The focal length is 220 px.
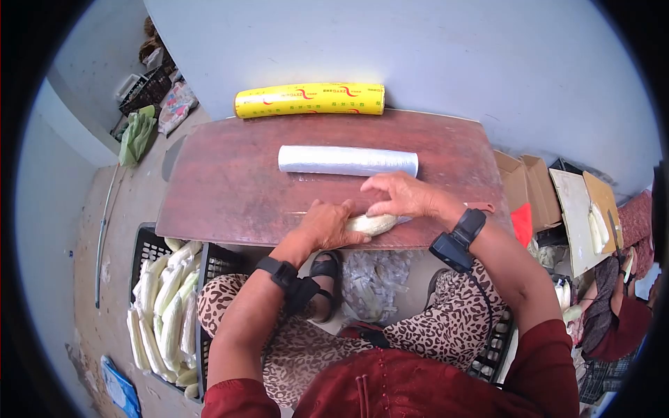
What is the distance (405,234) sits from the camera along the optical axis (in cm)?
43.2

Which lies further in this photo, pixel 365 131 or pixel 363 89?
pixel 365 131

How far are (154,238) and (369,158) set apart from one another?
71.4cm

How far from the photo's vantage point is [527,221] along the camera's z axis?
458 millimetres

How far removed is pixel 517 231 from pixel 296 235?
592 millimetres

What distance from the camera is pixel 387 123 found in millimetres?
536

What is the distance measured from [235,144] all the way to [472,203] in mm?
644

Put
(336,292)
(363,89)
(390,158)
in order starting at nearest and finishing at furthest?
(390,158), (363,89), (336,292)

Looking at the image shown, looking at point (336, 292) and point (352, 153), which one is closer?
point (352, 153)

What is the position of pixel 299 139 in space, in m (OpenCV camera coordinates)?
(-0.111, -0.197, 0.525)

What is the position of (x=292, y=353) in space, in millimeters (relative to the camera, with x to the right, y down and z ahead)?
(-87, 242, 310)

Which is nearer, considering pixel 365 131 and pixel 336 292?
pixel 365 131

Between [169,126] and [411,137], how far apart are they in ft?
4.449

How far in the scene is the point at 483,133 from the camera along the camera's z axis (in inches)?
20.72

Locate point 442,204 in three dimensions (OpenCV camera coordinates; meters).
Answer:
(0.148, -0.016, 0.293)

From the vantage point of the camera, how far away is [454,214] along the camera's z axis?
11.30 inches

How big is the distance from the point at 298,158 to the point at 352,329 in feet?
1.454

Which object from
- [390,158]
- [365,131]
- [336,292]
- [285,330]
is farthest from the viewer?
[336,292]

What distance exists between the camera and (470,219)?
0.865ft

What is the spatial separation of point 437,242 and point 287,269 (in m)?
0.215

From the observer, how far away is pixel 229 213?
463 mm

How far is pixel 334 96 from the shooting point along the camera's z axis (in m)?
0.478

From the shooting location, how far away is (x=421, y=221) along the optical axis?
1.441 ft
